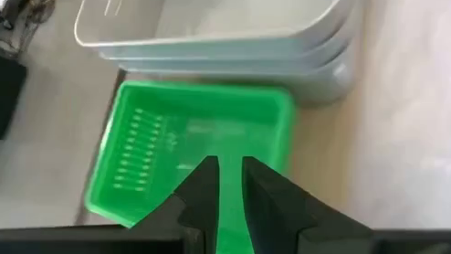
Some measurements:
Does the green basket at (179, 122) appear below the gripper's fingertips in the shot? No.
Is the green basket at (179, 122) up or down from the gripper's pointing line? You'd move down.
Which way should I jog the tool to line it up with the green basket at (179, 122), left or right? I'm going with left.
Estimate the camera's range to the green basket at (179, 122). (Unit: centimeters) 35.8 cm from the camera.
